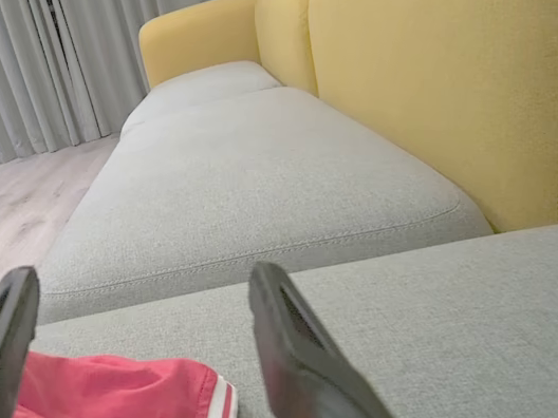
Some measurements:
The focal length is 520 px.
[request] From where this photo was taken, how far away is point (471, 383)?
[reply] 30 cm.
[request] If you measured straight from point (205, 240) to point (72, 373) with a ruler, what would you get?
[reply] 40 cm.
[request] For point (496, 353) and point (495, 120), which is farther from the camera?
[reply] Point (495, 120).
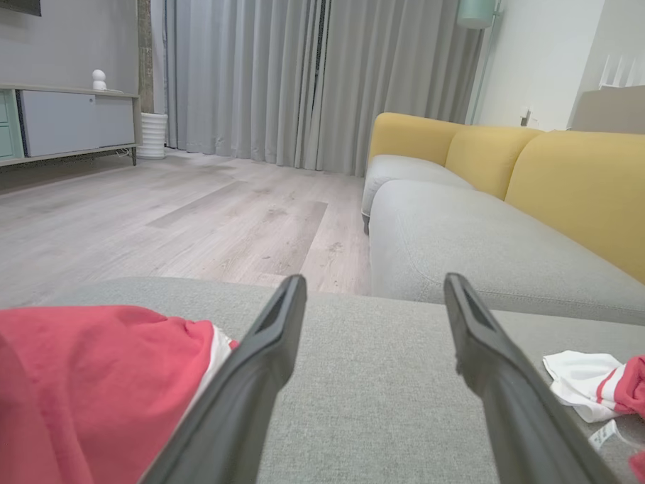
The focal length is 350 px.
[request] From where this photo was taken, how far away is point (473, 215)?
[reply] 94 cm.
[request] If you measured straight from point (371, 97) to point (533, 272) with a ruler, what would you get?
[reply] 312 cm.
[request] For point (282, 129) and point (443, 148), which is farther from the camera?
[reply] Point (282, 129).
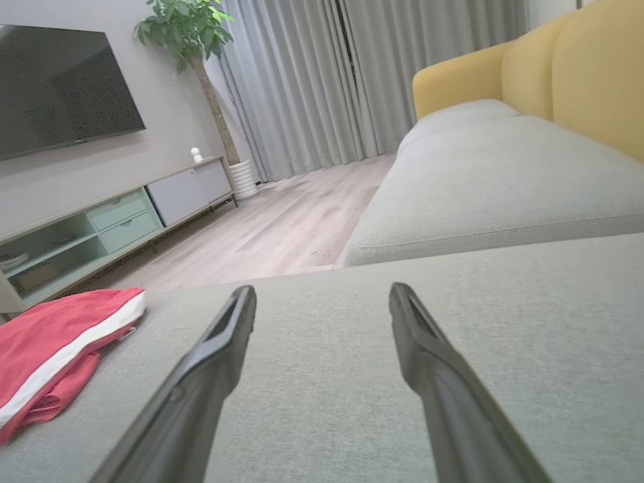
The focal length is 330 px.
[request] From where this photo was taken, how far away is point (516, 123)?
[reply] 115 cm.
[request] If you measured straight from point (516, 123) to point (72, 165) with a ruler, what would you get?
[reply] 252 cm.
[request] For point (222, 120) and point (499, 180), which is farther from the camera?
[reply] Point (222, 120).
